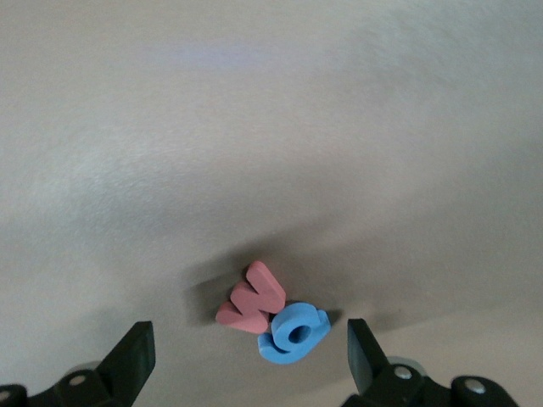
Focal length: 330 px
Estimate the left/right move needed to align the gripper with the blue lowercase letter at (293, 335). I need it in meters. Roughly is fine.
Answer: 0.02 metres right
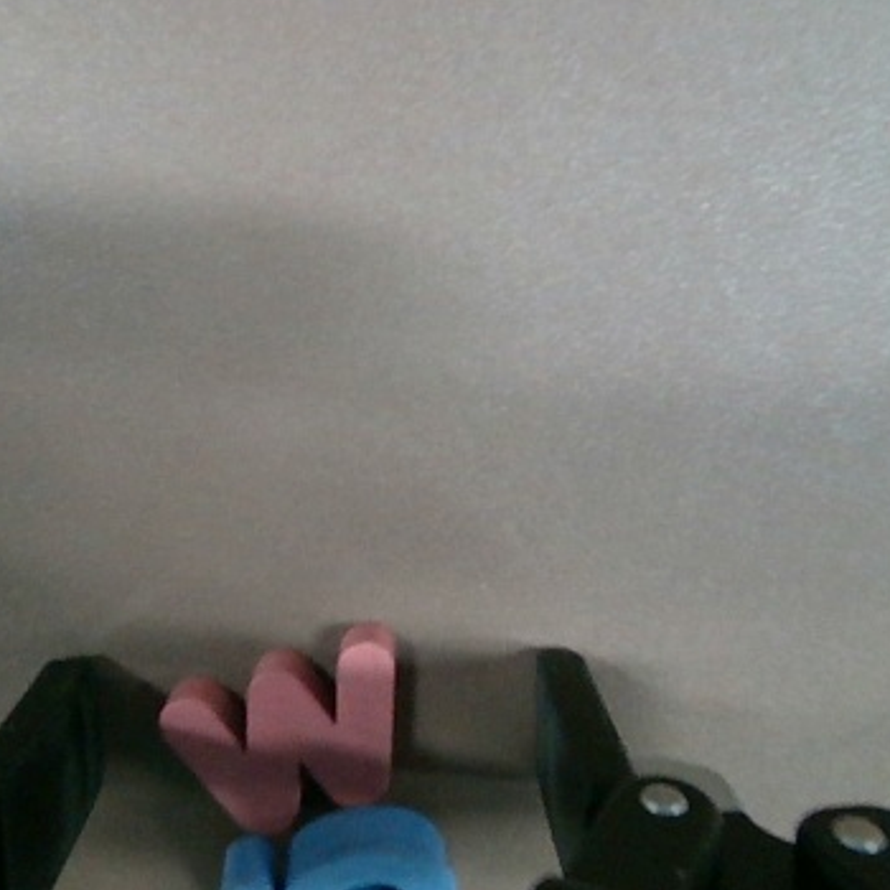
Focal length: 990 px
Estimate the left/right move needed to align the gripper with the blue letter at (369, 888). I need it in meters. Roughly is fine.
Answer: 0.01 metres right
